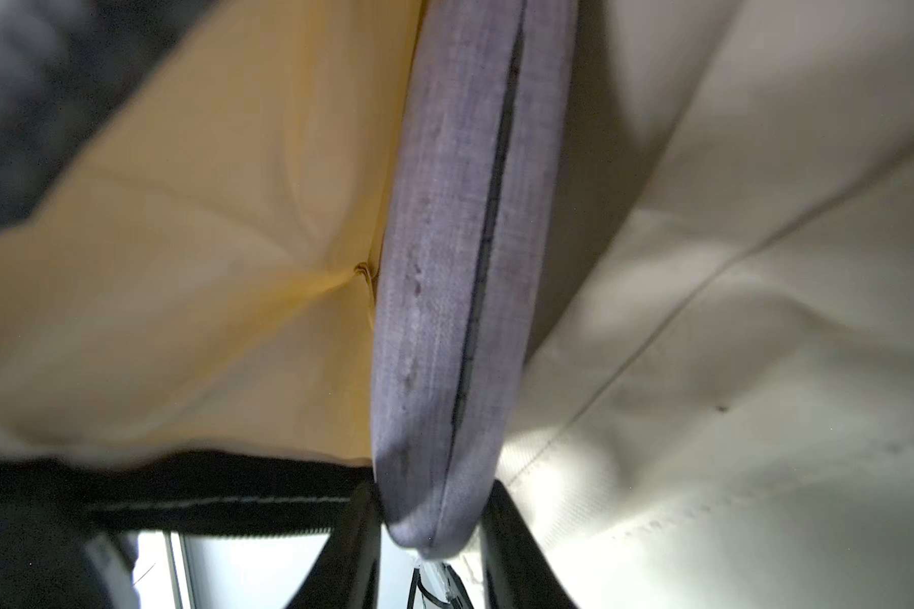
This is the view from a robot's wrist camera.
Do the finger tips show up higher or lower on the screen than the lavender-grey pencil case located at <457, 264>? In the photo, the finger tips appear lower than the lavender-grey pencil case located at <457, 264>.
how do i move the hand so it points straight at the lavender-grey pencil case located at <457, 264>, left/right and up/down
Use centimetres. In the wrist camera view, aligning the jaws with the lavender-grey pencil case located at <457, 264> takes a move of 0.5 centimeters right and 6.4 centimeters up.
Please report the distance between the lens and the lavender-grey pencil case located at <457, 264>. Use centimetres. The z-distance from the camera to the lavender-grey pencil case located at <457, 264> is 6.8 centimeters.
